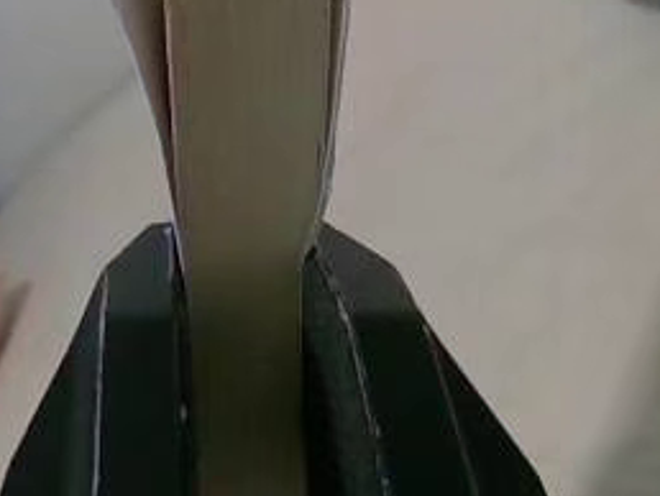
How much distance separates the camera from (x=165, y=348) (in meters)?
0.080

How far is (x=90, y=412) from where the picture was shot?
0.075 meters

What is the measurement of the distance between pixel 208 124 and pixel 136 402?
25 millimetres

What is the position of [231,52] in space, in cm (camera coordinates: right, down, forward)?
(-0.8, -1.6, 8.6)

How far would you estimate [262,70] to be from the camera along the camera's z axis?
8.8cm

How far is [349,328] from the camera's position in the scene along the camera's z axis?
0.084 meters

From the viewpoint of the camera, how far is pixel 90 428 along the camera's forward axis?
7.4 cm

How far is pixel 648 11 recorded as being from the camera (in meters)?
0.492

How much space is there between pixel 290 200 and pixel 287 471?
0.025 m

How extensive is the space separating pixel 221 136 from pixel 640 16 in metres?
0.446

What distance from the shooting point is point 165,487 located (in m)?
0.070

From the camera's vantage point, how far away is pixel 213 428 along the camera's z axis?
0.094 meters

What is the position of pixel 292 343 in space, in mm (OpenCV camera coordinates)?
(-4, 8, 94)

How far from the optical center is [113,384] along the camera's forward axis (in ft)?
0.251

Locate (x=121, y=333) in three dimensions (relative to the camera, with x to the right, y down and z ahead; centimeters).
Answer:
(-1.6, 0.7, 8.1)
